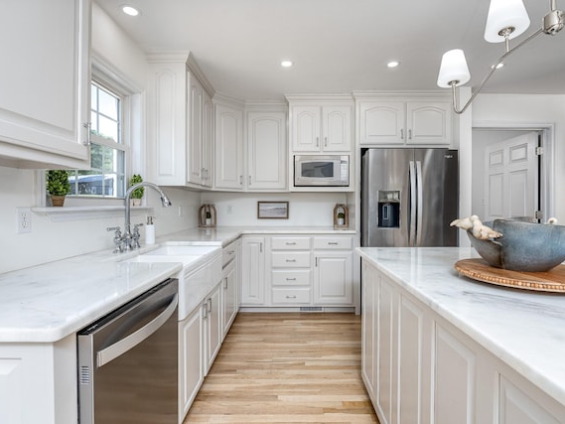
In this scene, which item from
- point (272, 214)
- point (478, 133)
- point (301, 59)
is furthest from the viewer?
point (478, 133)

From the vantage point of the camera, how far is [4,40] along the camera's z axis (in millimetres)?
935

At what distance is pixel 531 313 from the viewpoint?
74cm

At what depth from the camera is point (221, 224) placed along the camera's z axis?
12.7 feet

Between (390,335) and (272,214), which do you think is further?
(272,214)

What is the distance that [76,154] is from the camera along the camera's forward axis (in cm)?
125

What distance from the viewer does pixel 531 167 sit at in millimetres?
3333

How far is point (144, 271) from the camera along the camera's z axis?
1323 millimetres

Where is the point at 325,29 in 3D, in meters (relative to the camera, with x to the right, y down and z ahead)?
(0.30, -1.25, 2.05)

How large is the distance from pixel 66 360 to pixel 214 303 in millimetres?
1428

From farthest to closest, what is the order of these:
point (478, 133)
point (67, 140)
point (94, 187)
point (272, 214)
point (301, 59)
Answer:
point (478, 133) → point (272, 214) → point (301, 59) → point (94, 187) → point (67, 140)

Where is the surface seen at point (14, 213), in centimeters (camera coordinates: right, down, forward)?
(-116, 1, 134)

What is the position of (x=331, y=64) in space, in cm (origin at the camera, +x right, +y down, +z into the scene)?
(42, -126, 256)

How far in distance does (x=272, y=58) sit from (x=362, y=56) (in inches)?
28.9

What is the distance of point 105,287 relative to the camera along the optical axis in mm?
1079

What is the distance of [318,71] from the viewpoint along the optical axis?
2712 mm

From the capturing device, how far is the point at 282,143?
140 inches

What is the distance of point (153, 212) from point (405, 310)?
2.14m

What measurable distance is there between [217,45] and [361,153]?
1.78 meters

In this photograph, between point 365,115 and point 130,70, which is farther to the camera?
point 365,115

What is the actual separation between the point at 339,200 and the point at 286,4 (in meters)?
2.38

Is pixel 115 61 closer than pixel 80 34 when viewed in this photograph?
No

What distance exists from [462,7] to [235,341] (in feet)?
9.57
